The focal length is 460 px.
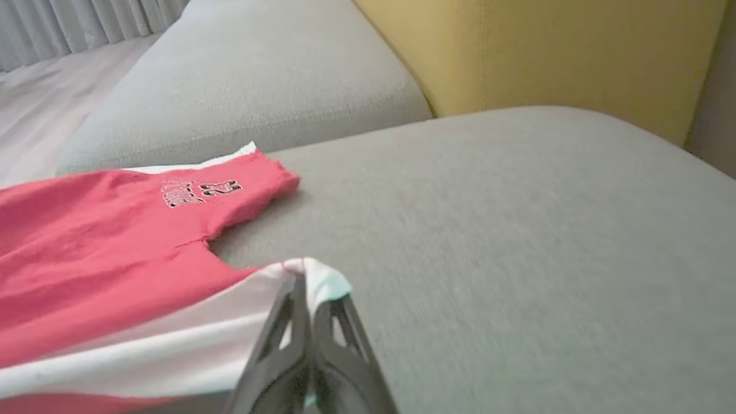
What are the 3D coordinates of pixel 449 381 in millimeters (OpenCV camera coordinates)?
(37, 79, 206)

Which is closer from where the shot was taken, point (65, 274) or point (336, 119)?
point (65, 274)

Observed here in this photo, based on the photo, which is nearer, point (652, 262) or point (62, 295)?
point (62, 295)

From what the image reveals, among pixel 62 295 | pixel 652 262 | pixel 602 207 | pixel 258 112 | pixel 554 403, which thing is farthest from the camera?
pixel 258 112

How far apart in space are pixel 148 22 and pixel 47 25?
736mm

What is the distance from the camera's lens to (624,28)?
21.86 inches

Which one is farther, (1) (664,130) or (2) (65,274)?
(1) (664,130)

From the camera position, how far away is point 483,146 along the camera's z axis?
40.0cm

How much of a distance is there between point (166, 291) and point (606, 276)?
9.00 inches

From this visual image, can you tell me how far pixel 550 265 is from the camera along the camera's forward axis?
265 millimetres

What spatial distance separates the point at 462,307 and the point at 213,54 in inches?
30.09

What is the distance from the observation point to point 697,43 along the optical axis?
58.8cm

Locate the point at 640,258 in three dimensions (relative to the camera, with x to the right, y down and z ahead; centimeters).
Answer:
(14.8, 2.9, 26.7)

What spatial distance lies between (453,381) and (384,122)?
479mm

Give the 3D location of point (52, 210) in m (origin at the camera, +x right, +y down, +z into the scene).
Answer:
(-0.228, 0.001, 0.305)

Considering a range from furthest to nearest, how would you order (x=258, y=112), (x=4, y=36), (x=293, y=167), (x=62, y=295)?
(x=4, y=36)
(x=258, y=112)
(x=293, y=167)
(x=62, y=295)

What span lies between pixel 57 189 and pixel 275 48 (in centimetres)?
57.4

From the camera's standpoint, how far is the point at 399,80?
2.237 ft

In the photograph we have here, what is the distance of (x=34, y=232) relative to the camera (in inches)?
11.36

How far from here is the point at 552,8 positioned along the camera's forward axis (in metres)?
0.53

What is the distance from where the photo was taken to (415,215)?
0.31 m

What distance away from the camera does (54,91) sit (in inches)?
94.33

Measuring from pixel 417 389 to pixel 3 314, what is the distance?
0.691 feet
